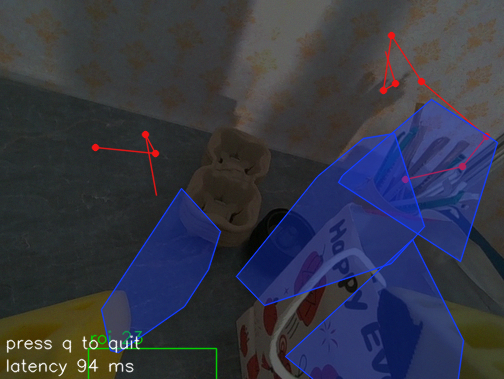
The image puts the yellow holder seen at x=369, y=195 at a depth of 54.5 centimeters.
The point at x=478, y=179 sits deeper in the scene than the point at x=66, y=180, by 35.8 centimeters.
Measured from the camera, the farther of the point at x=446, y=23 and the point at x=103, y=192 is the point at x=446, y=23.
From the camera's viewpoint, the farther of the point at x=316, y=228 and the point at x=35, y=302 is the point at x=316, y=228.
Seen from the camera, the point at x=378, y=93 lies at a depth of 64.1 centimeters.
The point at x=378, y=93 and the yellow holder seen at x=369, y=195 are 23.8 centimeters apart.
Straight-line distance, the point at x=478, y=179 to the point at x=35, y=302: 97.1 centimeters.
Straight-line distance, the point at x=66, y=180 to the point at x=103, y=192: 5.3 centimeters.
